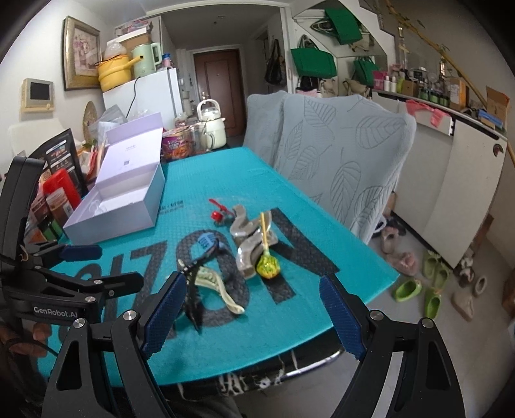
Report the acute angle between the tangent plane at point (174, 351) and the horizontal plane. approximately 0 degrees
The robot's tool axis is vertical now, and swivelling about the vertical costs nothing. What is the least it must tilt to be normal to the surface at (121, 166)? approximately 22 degrees
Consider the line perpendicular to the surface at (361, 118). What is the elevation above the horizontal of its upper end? approximately 41 degrees
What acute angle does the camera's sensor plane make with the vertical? approximately 34 degrees
